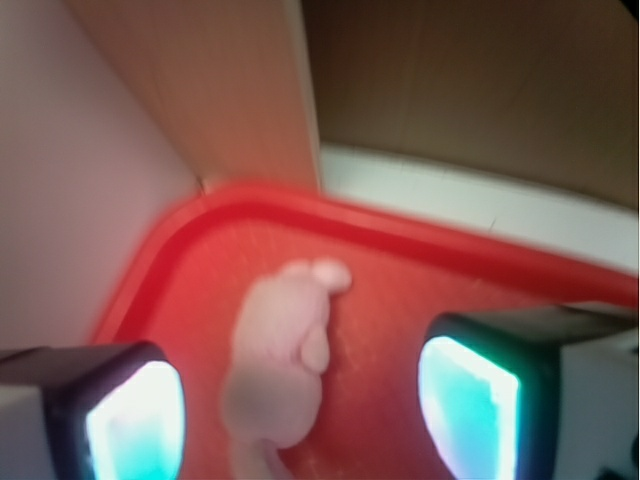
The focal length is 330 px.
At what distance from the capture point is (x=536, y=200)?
0.165 meters

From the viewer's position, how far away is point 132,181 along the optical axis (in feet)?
0.497

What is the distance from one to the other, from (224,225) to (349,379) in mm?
98

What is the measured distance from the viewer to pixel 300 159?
14.0 cm

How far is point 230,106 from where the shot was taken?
4.94 inches

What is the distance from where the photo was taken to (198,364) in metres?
0.150

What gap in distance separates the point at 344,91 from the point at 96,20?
0.344 ft

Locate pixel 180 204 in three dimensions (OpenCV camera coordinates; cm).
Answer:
(-6.3, -2.1, 16.8)

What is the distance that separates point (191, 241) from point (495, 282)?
0.488 feet

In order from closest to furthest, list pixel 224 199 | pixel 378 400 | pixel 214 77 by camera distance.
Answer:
pixel 214 77 < pixel 378 400 < pixel 224 199

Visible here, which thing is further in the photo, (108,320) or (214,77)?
(108,320)

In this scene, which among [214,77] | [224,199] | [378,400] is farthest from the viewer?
[224,199]

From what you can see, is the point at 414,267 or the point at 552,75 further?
the point at 414,267

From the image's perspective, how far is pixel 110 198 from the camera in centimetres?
14.5

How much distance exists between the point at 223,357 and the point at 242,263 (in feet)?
0.149

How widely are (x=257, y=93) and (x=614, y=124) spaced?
5.73 inches

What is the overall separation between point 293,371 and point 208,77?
107 millimetres

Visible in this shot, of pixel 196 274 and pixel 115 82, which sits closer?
pixel 115 82

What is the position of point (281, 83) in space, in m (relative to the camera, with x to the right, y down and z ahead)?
(-0.007, -0.053, 0.108)

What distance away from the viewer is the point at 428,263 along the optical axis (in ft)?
0.501

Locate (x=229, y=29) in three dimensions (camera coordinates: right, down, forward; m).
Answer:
(-0.022, -0.065, 0.096)

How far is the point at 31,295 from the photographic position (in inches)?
4.83

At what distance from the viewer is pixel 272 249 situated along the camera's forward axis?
16.7 centimetres
